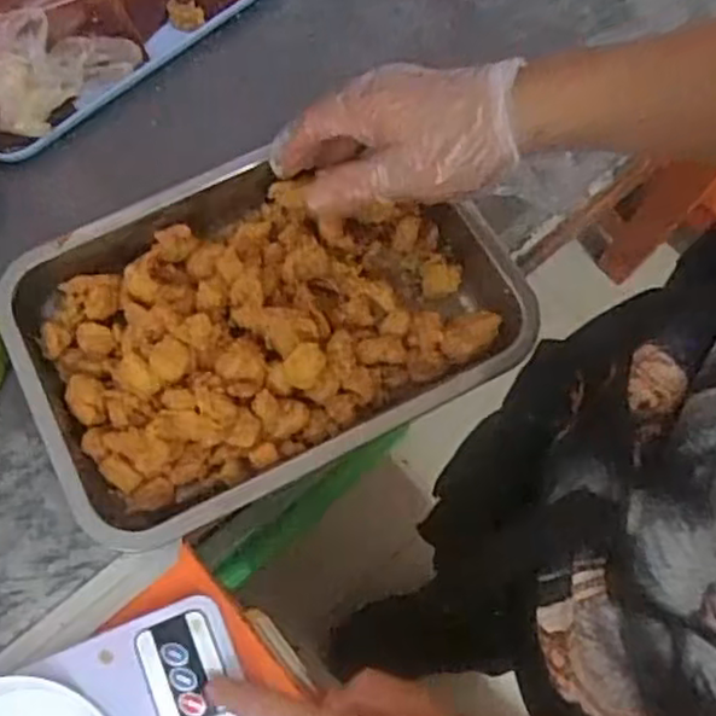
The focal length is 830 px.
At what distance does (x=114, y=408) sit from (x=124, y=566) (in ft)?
0.325

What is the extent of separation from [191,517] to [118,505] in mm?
61

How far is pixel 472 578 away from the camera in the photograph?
146.2 cm

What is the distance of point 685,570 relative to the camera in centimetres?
33.1

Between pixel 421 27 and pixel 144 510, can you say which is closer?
pixel 144 510

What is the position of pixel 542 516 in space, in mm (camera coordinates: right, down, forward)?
(297, 259, 1433)

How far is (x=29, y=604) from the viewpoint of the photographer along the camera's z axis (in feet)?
1.633

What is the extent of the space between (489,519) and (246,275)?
1.004 metres

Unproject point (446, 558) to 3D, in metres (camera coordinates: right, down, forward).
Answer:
(0.141, 0.336, 1.443)

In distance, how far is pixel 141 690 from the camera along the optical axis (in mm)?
468

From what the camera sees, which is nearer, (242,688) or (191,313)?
(242,688)

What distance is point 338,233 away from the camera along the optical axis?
552 millimetres

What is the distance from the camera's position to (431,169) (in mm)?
459

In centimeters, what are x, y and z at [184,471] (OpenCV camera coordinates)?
(-11.0, 7.1, 51.5)

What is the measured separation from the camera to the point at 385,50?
0.672m

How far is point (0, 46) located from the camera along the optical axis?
584 millimetres

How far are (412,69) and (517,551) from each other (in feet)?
3.591

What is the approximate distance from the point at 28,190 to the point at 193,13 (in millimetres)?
195

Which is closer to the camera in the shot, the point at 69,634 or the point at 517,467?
the point at 69,634

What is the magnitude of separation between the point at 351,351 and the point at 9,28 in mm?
356

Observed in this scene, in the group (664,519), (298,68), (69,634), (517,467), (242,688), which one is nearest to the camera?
(664,519)

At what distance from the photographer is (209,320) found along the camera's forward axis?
513 mm

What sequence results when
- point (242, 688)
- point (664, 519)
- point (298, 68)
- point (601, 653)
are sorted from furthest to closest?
point (298, 68) → point (242, 688) → point (601, 653) → point (664, 519)
